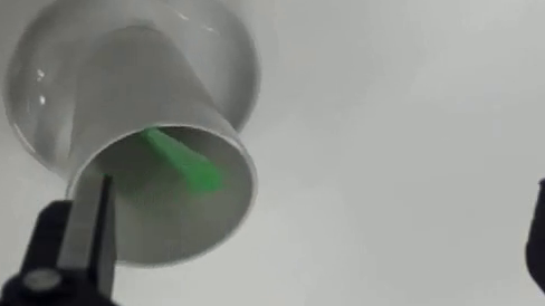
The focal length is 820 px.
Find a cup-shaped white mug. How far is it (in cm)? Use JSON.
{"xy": [142, 92], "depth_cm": 38.0}
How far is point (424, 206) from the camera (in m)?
0.56
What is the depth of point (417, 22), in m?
0.48
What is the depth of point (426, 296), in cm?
61.2
